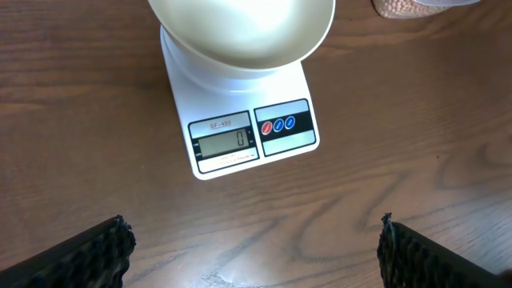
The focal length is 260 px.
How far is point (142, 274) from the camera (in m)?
0.258
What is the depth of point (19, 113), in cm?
24.9
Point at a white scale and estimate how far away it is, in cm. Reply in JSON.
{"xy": [250, 127], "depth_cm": 28.8}
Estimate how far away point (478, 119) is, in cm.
40.4
